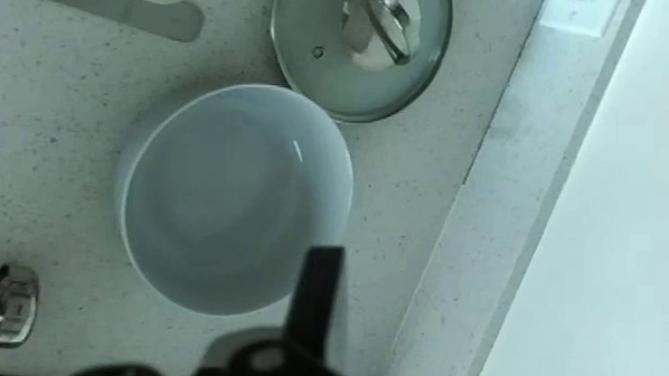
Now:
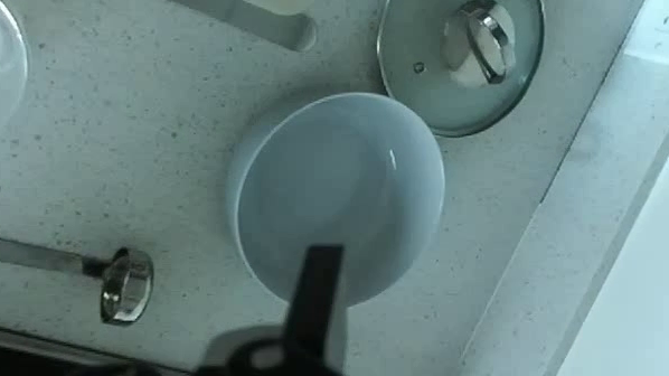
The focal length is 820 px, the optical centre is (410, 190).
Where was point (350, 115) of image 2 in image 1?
[245, 108]
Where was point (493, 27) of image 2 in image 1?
[393, 6]
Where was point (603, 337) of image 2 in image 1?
[530, 319]
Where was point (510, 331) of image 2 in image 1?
[438, 318]
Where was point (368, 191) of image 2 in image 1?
[275, 185]
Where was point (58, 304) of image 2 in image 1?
out of view
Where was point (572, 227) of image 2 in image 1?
[495, 207]
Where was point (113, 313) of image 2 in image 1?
out of view
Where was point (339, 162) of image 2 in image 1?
[240, 157]
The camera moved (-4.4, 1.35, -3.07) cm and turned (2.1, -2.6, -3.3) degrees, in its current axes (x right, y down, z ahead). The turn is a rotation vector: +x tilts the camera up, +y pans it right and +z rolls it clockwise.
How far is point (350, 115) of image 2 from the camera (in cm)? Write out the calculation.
In image 1: (245, 108)
Lens distortion: small
With the camera's turn undone = (245, 108) rotated by (-2.1, 2.6, 3.3) degrees = (288, 131)
Parallax in x = 288 - 350 = -62 px
Pixels from centre = 288 - 410 = -122 px
Depth = (focal length × move right - pixels from centre × move ahead) / parallax = (820 × (-4.4) - (-122) × (-3.07)) / (-62) = (-3608 - 374.54) / (-62) = -3982.54 / (-62) = 64.2 cm
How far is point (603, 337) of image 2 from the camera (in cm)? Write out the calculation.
In image 1: (530, 319)
Lens distortion: small
With the camera's turn undone = (530, 319) rotated by (-2.1, 2.6, 3.3) degrees = (561, 359)
Parallax in x = 561 - 603 = -42 px
Pixels from centre = 561 - 410 = 151 px
Depth = (focal length × move right - pixels from centre × move ahead) / parallax = (820 × (-4.4) - 151 × (-3.07)) / (-42) = (-3608 - (-463.57)) / (-42) = -3144.43 / (-42) = 74.9 cm
